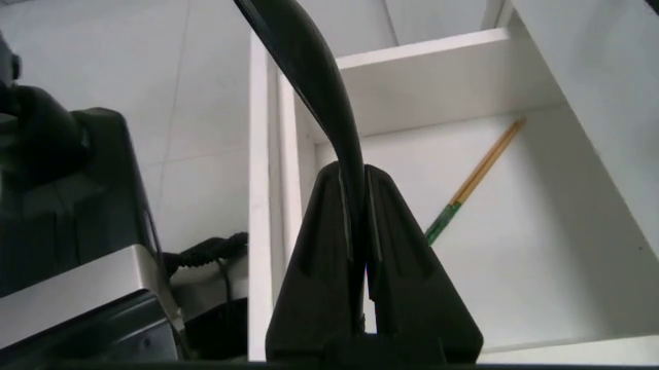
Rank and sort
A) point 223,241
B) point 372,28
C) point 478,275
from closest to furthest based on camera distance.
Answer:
point 478,275 < point 223,241 < point 372,28

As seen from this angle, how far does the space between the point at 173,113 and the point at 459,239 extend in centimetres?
102.9

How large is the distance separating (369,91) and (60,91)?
4.598ft

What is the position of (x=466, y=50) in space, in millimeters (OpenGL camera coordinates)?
(154, 145, -369)

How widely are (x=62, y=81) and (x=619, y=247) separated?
171.3cm

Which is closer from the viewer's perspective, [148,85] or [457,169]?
[457,169]

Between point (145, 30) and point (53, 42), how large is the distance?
18.01 inches

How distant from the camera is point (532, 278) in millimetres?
369

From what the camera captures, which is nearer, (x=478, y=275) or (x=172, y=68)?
(x=478, y=275)

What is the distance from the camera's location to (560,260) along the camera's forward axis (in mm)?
372

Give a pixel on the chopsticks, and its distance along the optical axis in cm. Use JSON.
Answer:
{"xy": [479, 176], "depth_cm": 43.1}

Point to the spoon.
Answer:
[308,71]

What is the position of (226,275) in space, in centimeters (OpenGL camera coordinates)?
(-18.9, -17.5, -63.2)

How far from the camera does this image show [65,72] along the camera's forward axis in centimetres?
133.4

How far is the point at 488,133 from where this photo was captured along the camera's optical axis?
45.9cm

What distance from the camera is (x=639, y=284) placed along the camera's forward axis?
0.349 m

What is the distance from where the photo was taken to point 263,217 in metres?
0.264

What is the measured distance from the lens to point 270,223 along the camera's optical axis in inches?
10.31

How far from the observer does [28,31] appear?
152.3 centimetres
